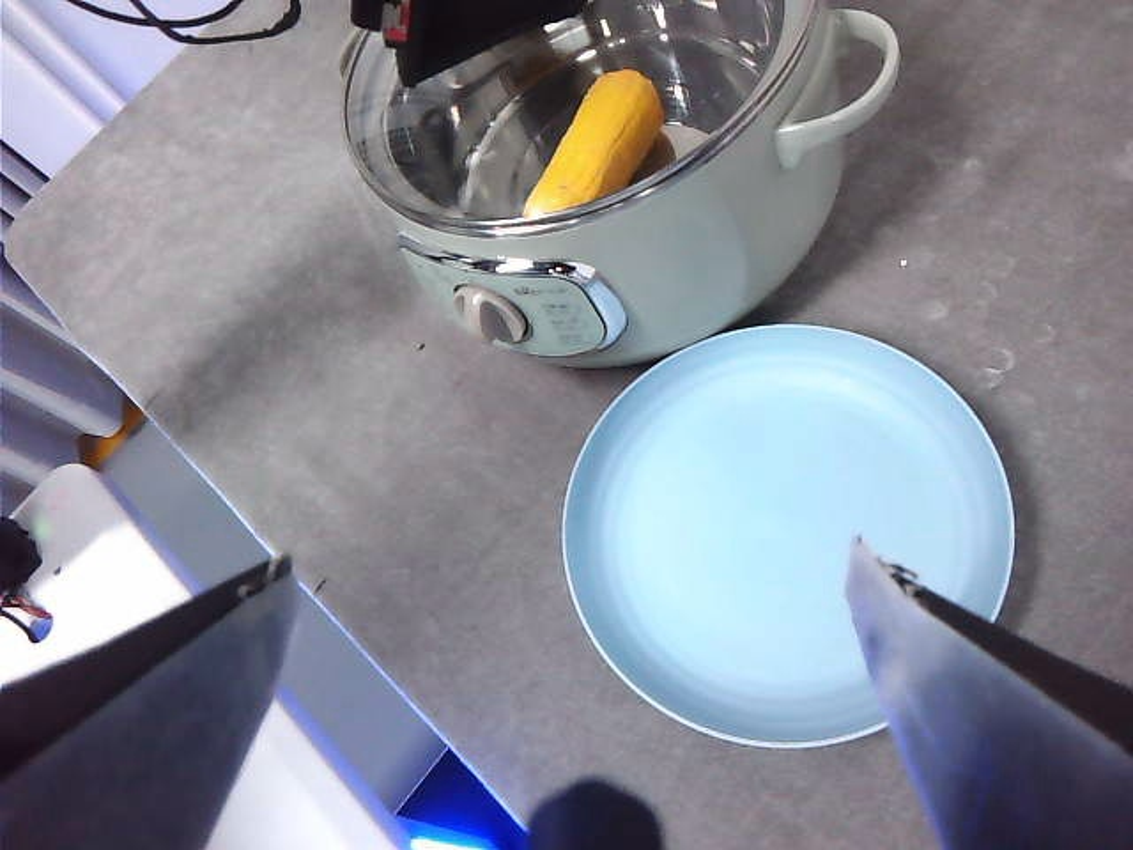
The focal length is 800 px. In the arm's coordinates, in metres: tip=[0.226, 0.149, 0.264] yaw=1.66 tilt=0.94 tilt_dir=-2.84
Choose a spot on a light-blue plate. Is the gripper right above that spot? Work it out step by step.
Light-blue plate: pixel (730, 477)
Where the gripper would land: (738, 773)
Offset right in the image ≈ 0.009 m
Offset up in the image ≈ 0.136 m
Image right, in the arm's axes = (cos(yaw), sin(yaw)) = (cos(1.66), sin(1.66)) = (-0.089, 0.996)
Image up, in the arm's axes = (-sin(yaw), cos(yaw)) = (-0.996, -0.089)
Move = offset right × image right + offset up × image up = 0.009 × (-0.089, 0.996) + 0.136 × (-0.996, -0.089) = (-0.136, -0.003) m
New position = tip + move = (0.226, 0.149) + (-0.136, -0.003) = (0.090, 0.146) m
Distance to move = √((-0.136)² + (-0.003)²) = 0.136 m
Lined up (within 0.02 m)? 0.136 ≥ 0.02, so no
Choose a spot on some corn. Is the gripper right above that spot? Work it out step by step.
Corn: pixel (615, 124)
Where the gripper would land: (738, 773)
Offset right in the image ≈ -0.025 m
Offset up in the image ≈ 0.297 m
Image right, in the arm's axes = (cos(yaw), sin(yaw)) = (cos(1.66), sin(1.66)) = (-0.089, 0.996)
Image up, in the arm's axes = (-sin(yaw), cos(yaw)) = (-0.996, -0.089)
Move = offset right × image right + offset up × image up = -0.025 × (-0.089, 0.996) + 0.297 × (-0.996, -0.089) = (-0.294, -0.051) m
New position = tip + move = (0.226, 0.149) + (-0.294, -0.051) = (-0.068, 0.098) m
Distance to move = √((-0.294)² + (-0.051)²) = 0.298 m
Lined up (within 0.02 m)? 0.298 ≥ 0.02, so no
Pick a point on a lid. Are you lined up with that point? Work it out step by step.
Lid: pixel (454, 149)
Where the gripper would land: (738, 773)
Offset right in the image ≈ -0.125 m
Offset up in the image ≈ 0.329 m
Image right, in the arm's axes = (cos(yaw), sin(yaw)) = (cos(1.66), sin(1.66)) = (-0.089, 0.996)
Image up, in the arm's axes = (-sin(yaw), cos(yaw)) = (-0.996, -0.089)
Move = offset right × image right + offset up × image up = -0.125 × (-0.089, 0.996) + 0.329 × (-0.996, -0.089) = (-0.317, -0.154) m
New position = tip + move = (0.226, 0.149) + (-0.317, -0.154) = (-0.091, -0.005) m
Distance to move = √((-0.317)² + (-0.154)²) = 0.352 m
Lined up (within 0.02 m)? 0.352 ≥ 0.02, so no
